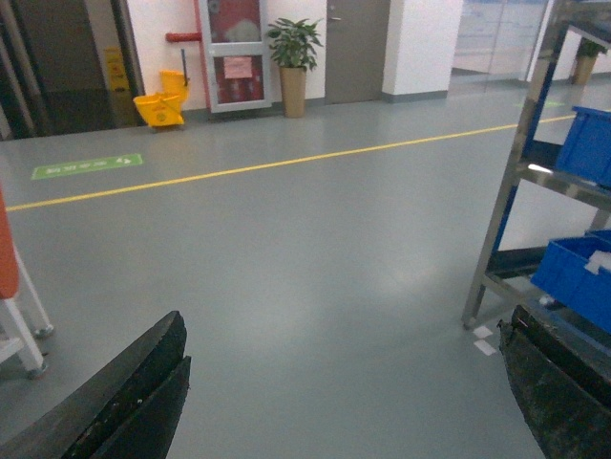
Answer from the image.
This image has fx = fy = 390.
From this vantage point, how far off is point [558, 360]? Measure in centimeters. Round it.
I'd say 8 cm.
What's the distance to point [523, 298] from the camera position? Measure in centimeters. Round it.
The depth is 124 cm.
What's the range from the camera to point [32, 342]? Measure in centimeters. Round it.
124 cm.
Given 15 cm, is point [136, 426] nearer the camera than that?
yes
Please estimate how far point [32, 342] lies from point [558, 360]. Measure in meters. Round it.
Just about 1.54 m.
